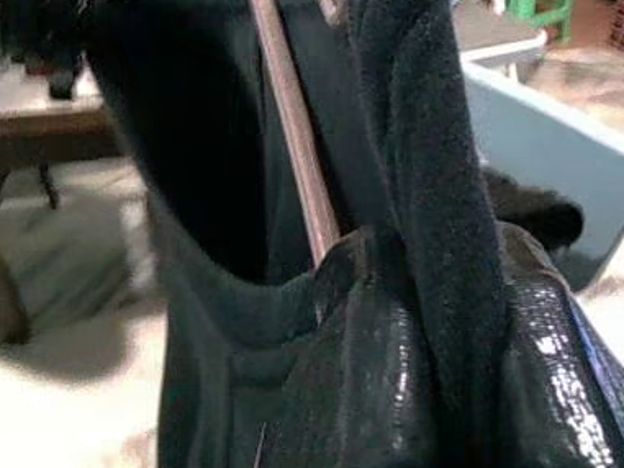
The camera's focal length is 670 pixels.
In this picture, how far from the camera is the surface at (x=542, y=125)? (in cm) 66.1
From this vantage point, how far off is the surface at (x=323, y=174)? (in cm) 12.7
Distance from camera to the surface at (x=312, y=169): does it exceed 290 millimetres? No
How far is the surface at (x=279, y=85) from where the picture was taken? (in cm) 14.4
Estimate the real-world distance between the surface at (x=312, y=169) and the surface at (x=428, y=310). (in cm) 6.4
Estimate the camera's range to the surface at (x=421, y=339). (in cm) 6.4
